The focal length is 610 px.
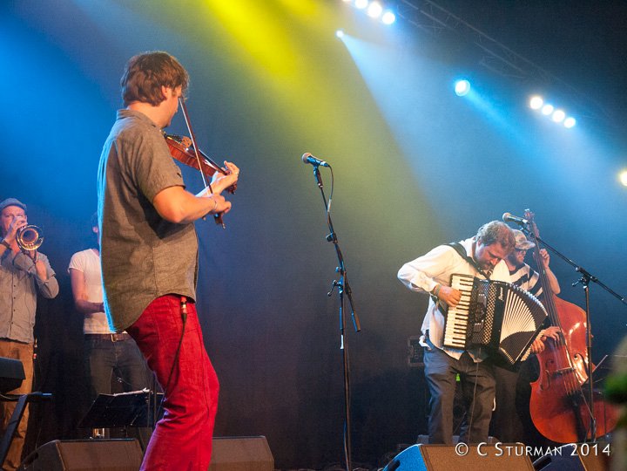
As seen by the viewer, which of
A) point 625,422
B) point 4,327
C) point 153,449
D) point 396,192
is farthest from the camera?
point 396,192

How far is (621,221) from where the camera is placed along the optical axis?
8547 mm

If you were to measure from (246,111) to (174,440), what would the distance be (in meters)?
4.35

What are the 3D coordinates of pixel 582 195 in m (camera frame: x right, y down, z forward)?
(3.73, -0.55, 8.52)

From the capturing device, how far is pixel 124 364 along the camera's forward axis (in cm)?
489

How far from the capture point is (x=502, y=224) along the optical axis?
17.2ft

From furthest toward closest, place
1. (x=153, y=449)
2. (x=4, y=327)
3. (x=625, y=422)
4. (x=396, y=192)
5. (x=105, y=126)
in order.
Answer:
(x=396, y=192)
(x=105, y=126)
(x=4, y=327)
(x=153, y=449)
(x=625, y=422)

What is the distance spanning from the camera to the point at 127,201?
254 cm

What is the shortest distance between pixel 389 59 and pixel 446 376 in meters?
4.00

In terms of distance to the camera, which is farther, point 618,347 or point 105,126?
point 618,347

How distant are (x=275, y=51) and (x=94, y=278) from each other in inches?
120

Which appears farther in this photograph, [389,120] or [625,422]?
[389,120]

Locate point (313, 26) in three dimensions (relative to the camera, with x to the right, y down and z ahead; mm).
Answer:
(5, -2294, 6746)

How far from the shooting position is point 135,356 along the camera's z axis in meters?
4.94

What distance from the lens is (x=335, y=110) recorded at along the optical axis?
682cm

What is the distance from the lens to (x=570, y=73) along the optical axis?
8.03m

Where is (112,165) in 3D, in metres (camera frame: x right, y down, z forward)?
(-0.84, -0.29, 2.56)

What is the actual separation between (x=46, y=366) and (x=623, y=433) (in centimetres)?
528

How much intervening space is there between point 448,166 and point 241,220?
2989 mm

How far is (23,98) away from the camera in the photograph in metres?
5.25

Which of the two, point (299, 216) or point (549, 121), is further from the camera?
point (549, 121)

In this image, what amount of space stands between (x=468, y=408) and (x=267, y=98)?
356 cm

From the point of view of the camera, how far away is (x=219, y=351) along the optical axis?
575 cm
